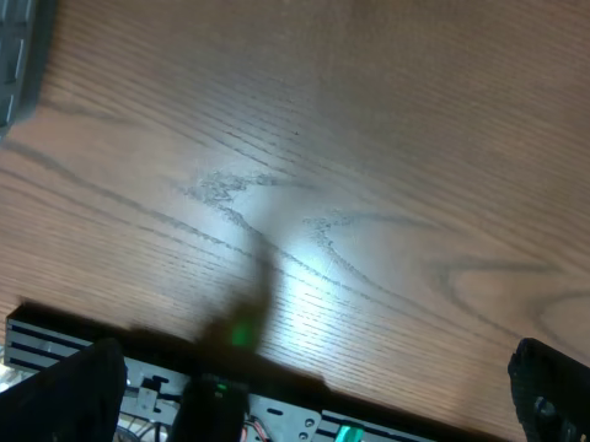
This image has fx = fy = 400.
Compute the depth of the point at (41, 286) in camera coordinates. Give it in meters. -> approximately 0.381m
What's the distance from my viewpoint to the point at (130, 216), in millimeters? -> approximately 346mm
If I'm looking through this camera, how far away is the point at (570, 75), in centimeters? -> approximately 27.7cm
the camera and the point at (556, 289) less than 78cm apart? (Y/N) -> Y
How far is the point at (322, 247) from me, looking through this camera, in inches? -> approximately 13.5in
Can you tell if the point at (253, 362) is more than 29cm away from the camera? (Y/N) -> Y
